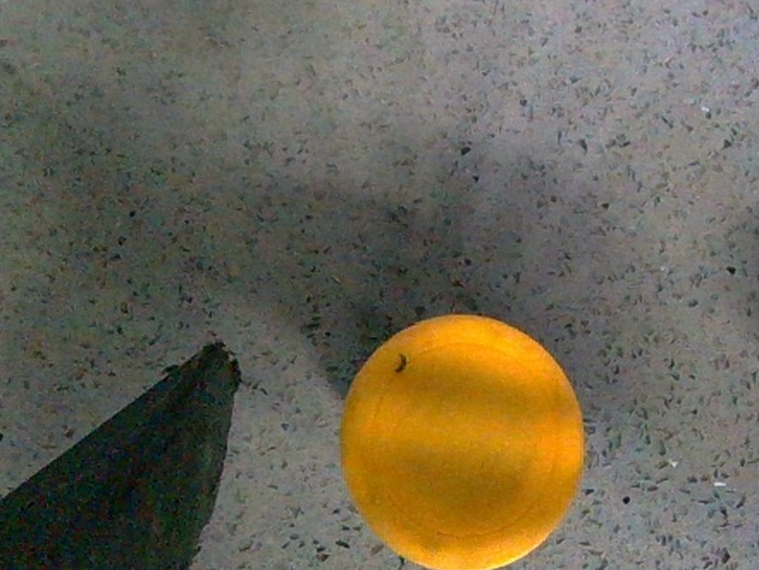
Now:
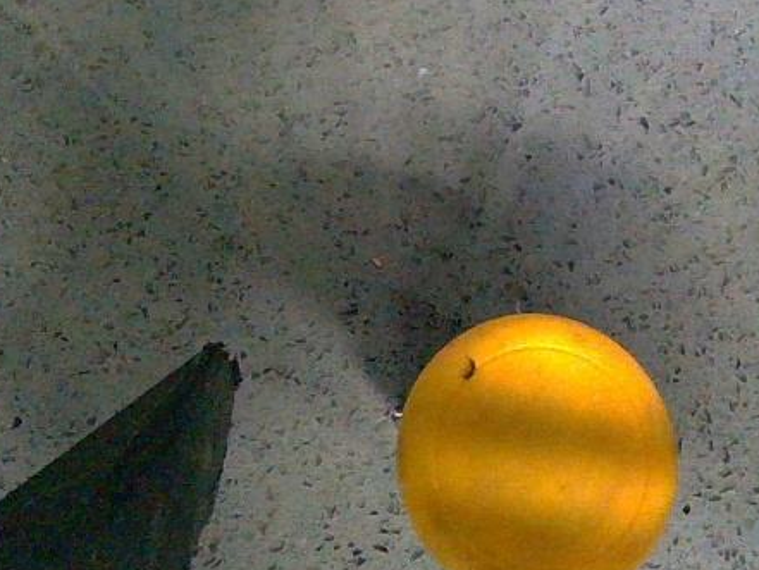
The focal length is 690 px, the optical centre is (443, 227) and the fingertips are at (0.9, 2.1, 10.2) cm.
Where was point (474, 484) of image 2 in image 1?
[406, 464]
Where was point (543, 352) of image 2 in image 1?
[465, 347]
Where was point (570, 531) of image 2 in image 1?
[490, 500]
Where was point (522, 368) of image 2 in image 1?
[447, 361]
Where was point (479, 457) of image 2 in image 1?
[410, 440]
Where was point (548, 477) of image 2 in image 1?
[470, 455]
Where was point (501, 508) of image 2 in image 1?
[430, 483]
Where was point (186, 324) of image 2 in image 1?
[159, 341]
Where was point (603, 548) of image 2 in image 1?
[520, 513]
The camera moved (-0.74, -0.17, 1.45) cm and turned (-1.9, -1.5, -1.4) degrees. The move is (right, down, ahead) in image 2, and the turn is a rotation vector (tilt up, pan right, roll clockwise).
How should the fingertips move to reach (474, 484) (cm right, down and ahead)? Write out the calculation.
In image 1: (406, 464)
Lens distortion: small
With the camera's turn undone = (406, 464) rotated by (1.9, 1.5, 1.4) degrees = (419, 438)
Shift in x = 419 - 474 = -55 px
Pixels from centre = 419 - 443 = -24 px
Depth = (focal length × move right - pixels from centre × move ahead) / shift = (690 × (-0.74) - (-24) × 1.45) / (-55) = (-510.6 - (-34.8)) / (-55) = -475.8 / (-55) = 8.7 cm
Right of the camera = (x - centre x) × depth / focal length = (474 - 443) × 8.7 / 690 = 0.4 cm
Down from the camera = (y - centre y) × depth / focal length = (484 - 227) × 8.7 / 690 = 3.2 cm
Offset = (right, down, depth) - fingertips = (0.4, 3.2, 8.7) - (0.9, 2.1, 10.2) = (-0.5, 1.1, -1.5) cm
Between the fingers? yes
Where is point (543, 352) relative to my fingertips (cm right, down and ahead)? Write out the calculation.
In image 1: (465, 347)
Lens distortion: small
With the camera's turn undone = (465, 347) rotated by (1.9, 1.5, 1.4) degrees = (480, 324)
Shift in x = 480 - 543 = -63 px
Pixels from centre = 480 - 443 = 37 px
Depth = (focal length × move right - pixels from centre × move ahead) / shift = (690 × (-0.74) - 37 × 1.45) / (-63) = (-510.6 - 53.65) / (-63) = -564.25 / (-63) = 9.0 cm
Right of the camera = (x - centre x) × depth / focal length = (543 - 443) × 9.0 / 690 = 1.3 cm
Down from the camera = (y - centre y) × depth / focal length = (352 - 227) × 9.0 / 690 = 1.6 cm
Offset = (right, down, depth) - fingertips = (1.3, 1.6, 9.0) - (0.9, 2.1, 10.2) = (0.4, -0.5, -1.2) cm
Between the fingers? maybe
